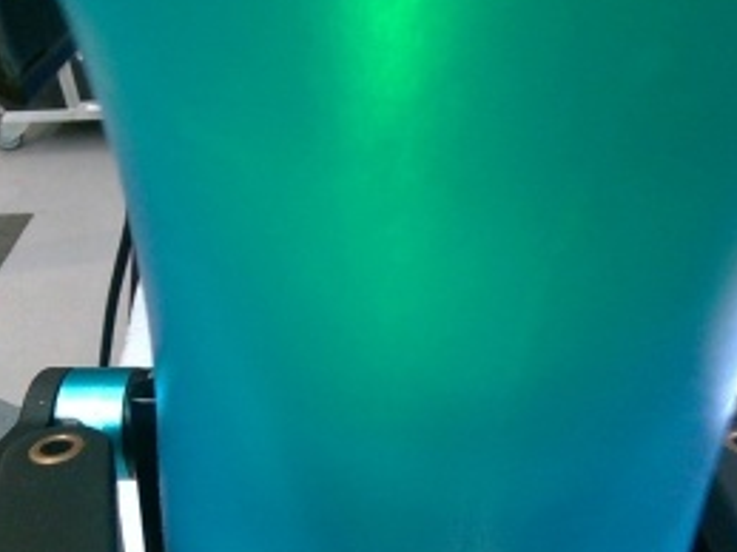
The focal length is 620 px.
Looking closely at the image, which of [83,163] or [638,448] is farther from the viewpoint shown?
[83,163]

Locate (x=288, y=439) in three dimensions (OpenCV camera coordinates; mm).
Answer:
(-7, 14, 54)

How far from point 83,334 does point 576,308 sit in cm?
155.8

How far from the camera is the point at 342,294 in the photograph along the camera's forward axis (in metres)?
0.05

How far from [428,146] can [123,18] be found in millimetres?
24

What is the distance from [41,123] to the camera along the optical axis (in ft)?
7.93

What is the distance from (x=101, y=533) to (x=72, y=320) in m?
1.58

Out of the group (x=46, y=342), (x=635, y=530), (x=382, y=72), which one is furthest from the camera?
(x=46, y=342)

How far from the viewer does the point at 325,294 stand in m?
0.05

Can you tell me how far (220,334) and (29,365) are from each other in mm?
1514

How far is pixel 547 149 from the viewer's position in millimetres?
42

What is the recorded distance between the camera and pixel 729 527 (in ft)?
0.22

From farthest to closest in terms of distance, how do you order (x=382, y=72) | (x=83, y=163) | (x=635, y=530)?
(x=83, y=163) → (x=635, y=530) → (x=382, y=72)

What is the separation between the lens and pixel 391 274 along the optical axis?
0.150 ft

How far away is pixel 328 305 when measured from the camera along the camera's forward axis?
0.05m

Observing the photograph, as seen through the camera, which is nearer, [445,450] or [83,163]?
[445,450]

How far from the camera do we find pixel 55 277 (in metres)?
1.61

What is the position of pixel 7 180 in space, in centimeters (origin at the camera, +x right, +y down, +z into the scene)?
(-126.6, -33.7, 204.5)

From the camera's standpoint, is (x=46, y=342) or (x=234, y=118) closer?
(x=234, y=118)

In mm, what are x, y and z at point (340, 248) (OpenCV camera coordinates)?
(-2, -2, 45)

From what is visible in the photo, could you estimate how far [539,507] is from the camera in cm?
5.6
